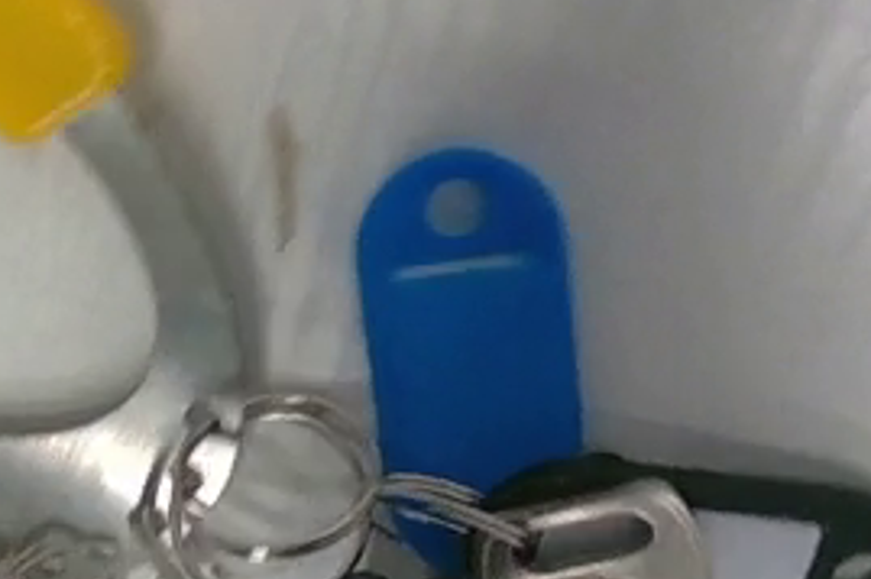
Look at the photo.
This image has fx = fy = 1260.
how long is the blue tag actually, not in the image 3.7 cm
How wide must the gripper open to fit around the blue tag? 2.1 cm
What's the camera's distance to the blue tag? 12.9 cm
